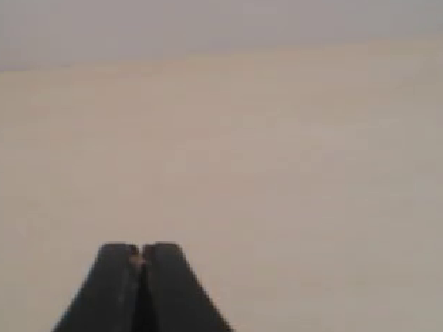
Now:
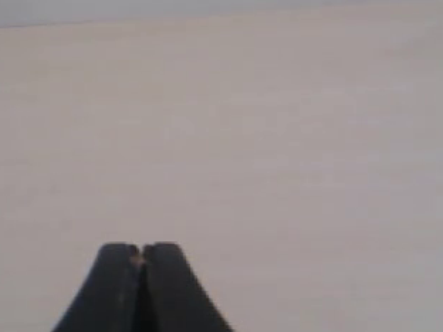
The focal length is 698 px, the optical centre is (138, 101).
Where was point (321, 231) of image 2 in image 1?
[314, 265]
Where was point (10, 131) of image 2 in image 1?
[11, 174]
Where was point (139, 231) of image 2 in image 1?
hidden
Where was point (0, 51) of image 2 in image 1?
[0, 96]
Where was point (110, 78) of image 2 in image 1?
[107, 120]
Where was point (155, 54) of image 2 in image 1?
[150, 96]
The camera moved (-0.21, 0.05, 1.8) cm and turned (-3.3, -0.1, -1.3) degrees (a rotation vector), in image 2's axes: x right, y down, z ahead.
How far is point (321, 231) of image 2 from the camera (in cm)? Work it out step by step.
In image 1: (314, 265)
Lens distortion: small
Without the rotation = (314, 265) rotated by (3.3, 0.1, 1.3) degrees = (310, 227)
Shift in x = 310 - 321 = -11 px
Pixels from centre = 310 - 138 = 172 px
Depth = (focal length · move right - pixels from centre · move ahead) / shift = (698 · (-0.21) - 172 · 1.8) / (-11) = (-146.58 - 309.6) / (-11) = -456.18 / (-11) = 41.5 cm
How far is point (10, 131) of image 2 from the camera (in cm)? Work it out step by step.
In image 1: (11, 174)
Lens distortion: small
Without the rotation = (11, 174) rotated by (3.3, 0.1, 1.3) degrees = (12, 131)
Shift in x = 12 - 10 = 2 px, too small to triangulate
Depth by eye ≈ 52.0 cm
